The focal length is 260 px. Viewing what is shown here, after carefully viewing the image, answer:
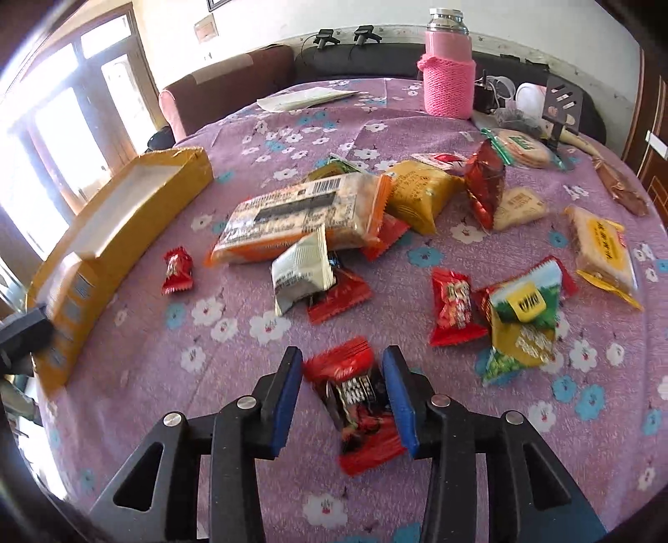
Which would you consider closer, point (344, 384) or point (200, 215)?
point (344, 384)

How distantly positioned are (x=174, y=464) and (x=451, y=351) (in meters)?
0.13

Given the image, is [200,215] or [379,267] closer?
[379,267]

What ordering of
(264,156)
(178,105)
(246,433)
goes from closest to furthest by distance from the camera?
(246,433), (264,156), (178,105)

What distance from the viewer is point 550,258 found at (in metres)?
0.14

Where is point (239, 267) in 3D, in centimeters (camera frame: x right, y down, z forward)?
(-7.4, -1.5, 17.7)

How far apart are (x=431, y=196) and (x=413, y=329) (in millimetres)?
86

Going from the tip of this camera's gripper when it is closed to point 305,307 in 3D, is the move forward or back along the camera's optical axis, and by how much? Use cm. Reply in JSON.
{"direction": "forward", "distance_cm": 2.2}

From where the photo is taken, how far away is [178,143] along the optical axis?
38.1 cm

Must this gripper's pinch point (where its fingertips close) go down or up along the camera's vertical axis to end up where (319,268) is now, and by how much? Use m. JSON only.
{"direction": "up", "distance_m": 0.046}

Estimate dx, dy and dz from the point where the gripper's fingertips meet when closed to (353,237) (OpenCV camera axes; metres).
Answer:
(0.006, -0.063, 0.006)

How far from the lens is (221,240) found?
0.17m

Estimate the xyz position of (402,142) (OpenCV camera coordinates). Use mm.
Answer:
(70, -165, 253)

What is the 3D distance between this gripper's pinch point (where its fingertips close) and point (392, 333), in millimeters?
30

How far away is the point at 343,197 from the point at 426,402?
118mm

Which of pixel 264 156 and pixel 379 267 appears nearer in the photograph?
pixel 379 267

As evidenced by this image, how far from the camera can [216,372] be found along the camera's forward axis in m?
0.13

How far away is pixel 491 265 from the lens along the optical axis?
0.496 feet

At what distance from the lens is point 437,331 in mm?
125

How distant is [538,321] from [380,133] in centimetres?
27.0

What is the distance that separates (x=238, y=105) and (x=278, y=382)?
164.8 cm

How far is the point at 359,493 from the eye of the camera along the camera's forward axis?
89 mm

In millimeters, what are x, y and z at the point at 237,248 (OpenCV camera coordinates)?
(-68, -26, 159)

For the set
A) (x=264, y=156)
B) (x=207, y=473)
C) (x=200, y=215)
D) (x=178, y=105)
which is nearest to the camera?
(x=207, y=473)

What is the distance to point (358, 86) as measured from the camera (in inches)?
17.98

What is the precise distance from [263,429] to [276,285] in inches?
3.23

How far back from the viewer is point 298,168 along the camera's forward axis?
24.5cm
